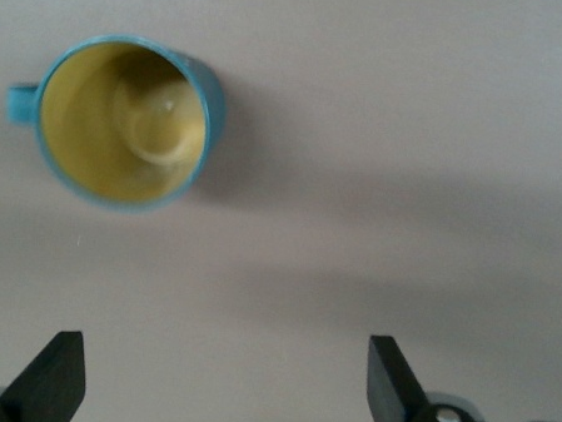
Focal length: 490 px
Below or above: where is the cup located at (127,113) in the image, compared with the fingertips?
In the image, the cup located at (127,113) is above the fingertips.
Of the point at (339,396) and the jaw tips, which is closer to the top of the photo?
The jaw tips are closer to the top edge than the point at (339,396).
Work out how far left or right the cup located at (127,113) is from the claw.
7.7cm to the left, approximately.
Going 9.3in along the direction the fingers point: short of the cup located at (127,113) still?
No.
